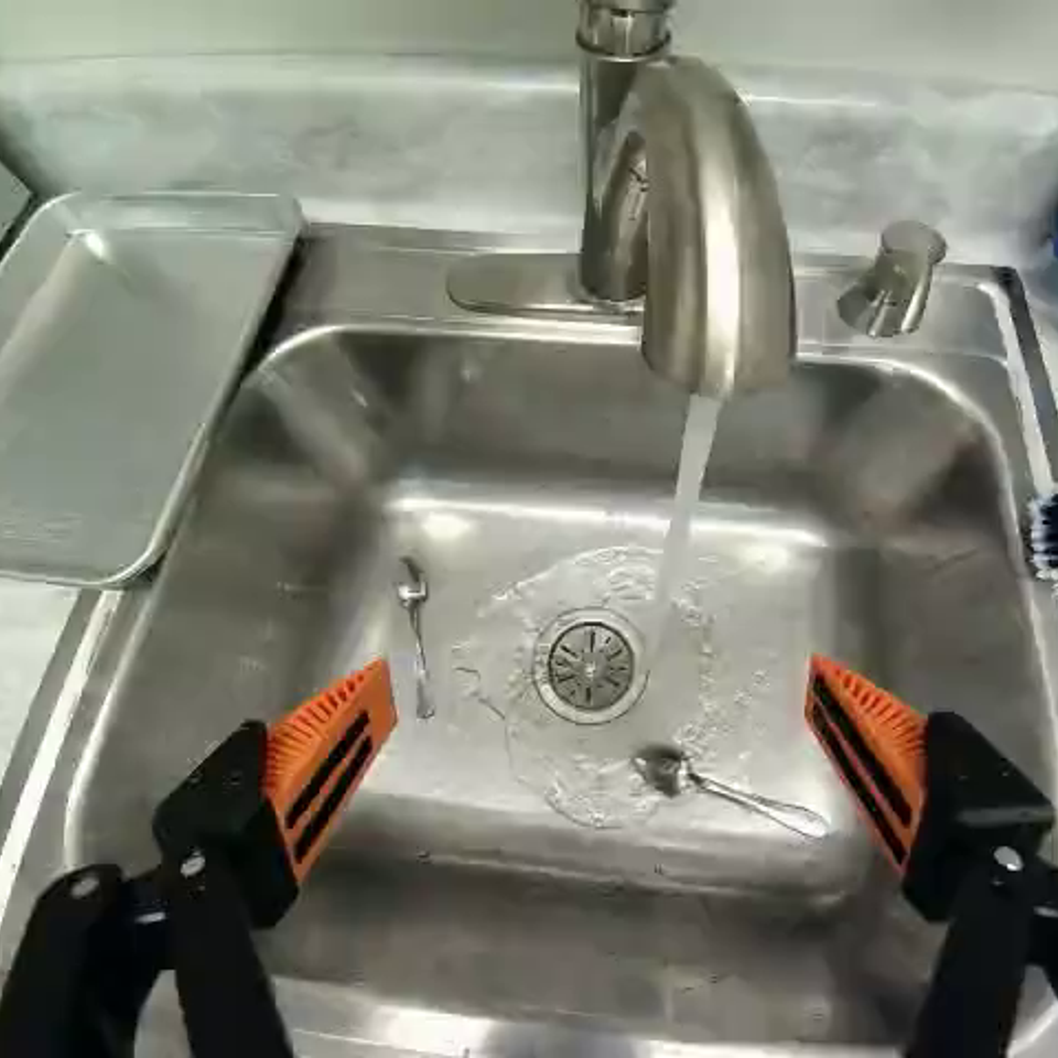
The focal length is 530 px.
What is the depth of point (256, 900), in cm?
11.3
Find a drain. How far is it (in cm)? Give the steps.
Position in the image: (591, 664)
Endpoints: (589, 609), (589, 724)
Size in pixels = 724 - 609 = 115 px
Physical size ≈ 11.0 cm
Depth = focal length · physical size / size in pixels = 530 · 11.0 / 115 = 50.7 cm
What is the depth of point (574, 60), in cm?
35.6
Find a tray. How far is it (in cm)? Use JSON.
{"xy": [58, 419], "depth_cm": 36.7}
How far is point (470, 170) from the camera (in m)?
0.40
